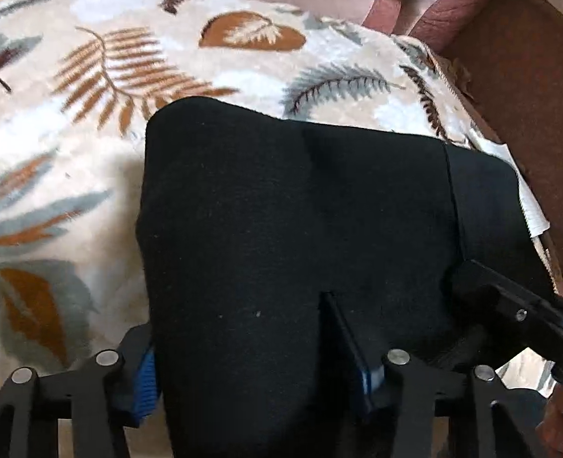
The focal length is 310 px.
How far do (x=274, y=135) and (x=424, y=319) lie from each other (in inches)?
3.91

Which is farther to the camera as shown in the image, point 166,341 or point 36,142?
point 36,142

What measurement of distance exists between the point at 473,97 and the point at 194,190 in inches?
27.64

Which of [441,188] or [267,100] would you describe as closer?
[441,188]

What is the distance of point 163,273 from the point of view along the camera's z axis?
0.097m

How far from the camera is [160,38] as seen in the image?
24.4cm

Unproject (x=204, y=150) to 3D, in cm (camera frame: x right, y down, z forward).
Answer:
(-2.9, -2.9, 11.0)

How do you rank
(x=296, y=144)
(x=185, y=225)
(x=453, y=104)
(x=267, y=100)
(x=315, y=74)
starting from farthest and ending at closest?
(x=453, y=104) > (x=315, y=74) > (x=267, y=100) > (x=296, y=144) > (x=185, y=225)

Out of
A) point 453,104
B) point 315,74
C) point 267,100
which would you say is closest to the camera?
point 267,100

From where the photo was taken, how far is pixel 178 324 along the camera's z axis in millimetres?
88

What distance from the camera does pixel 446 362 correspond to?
107 millimetres

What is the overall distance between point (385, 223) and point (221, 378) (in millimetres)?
87

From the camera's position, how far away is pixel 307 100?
0.912 feet

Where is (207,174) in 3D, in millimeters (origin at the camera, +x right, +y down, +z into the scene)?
(-26, -19, 106)

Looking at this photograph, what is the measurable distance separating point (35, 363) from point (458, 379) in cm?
16.5

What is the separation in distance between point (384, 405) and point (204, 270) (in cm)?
6.6

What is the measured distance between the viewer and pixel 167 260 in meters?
0.097

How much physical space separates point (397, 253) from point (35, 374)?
0.136m

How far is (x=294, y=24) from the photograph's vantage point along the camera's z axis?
0.381 meters

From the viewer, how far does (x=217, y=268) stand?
9.4 cm

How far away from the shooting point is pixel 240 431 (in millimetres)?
76

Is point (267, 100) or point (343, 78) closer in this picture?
point (267, 100)

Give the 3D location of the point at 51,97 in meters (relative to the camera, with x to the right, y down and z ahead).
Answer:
(-0.168, -0.097, 0.166)
